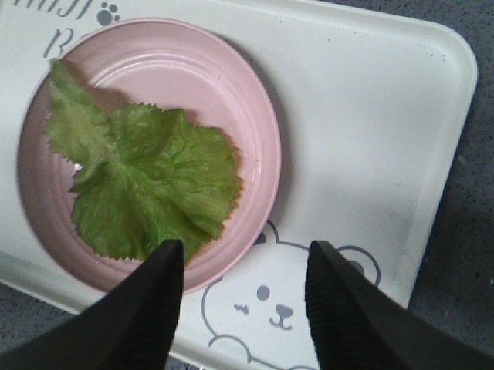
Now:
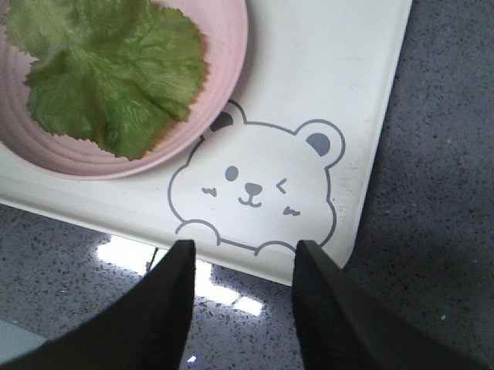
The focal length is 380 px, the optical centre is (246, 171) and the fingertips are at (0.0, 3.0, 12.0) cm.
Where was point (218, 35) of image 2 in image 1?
[252, 151]
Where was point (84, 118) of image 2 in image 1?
[123, 236]
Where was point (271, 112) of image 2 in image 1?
[304, 233]
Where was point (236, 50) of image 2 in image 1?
[271, 168]
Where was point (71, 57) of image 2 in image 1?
[110, 166]
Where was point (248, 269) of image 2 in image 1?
out of view
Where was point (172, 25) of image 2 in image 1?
[206, 144]
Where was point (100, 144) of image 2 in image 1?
[139, 257]
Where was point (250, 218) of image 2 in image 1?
[281, 340]
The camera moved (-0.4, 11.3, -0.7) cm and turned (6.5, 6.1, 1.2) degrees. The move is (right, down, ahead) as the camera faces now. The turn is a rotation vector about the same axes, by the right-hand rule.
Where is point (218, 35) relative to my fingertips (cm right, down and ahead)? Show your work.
In image 1: (252, 151)
Lens distortion: small
Corrected for the turn = (252, 151) rotated by (-6.5, -6.1, -1.2) degrees = (211, 195)
Shift in y = 195 - 35 = 160 px
Pixels from centre = 195 - 171 = 24 px
Depth = (focal length * move down - pixels from centre * move ahead) / shift = (380 * 11.3 - 24 * (-0.7)) / 160 = (4294 - (-16.8)) / 160 = 4310.8 / 160 = 26.9 cm
Right of the camera = (x - centre x) * depth / focal length = (218 - 246) * 26.9 / 380 = -2.0 cm
Down from the camera = (y - centre y) * depth / focal length = (35 - 171) * 26.9 / 380 = -9.6 cm
Offset = (right, down, depth) - fingertips = (-2.0, -9.6, 26.9) - (0.0, 3.0, 12.0) = (-2.0, -12.6, 14.9) cm
Between the fingers? no
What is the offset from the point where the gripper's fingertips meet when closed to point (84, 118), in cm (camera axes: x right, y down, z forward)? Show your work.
In image 1: (123, 236)
Lens distortion: small
Corrected for the turn = (123, 236) rotated by (-6.5, -6.1, -1.2) degrees = (74, 288)
Shift in y = 288 - 118 = 170 px
Pixels from centre = 288 - 171 = 117 px
Depth = (focal length * move down - pixels from centre * move ahead) / shift = (380 * 11.3 - 117 * (-0.7)) / 170 = (4294 - (-81.9)) / 170 = 4375.9 / 170 = 25.7 cm
Right of the camera = (x - centre x) * depth / focal length = (84 - 246) * 25.7 / 380 = -11.0 cm
Down from the camera = (y - centre y) * depth / focal length = (118 - 171) * 25.7 / 380 = -3.6 cm
Offset = (right, down, depth) - fingertips = (-11.0, -3.6, 25.7) - (0.0, 3.0, 12.0) = (-11.0, -6.6, 13.7) cm
Between the fingers? no
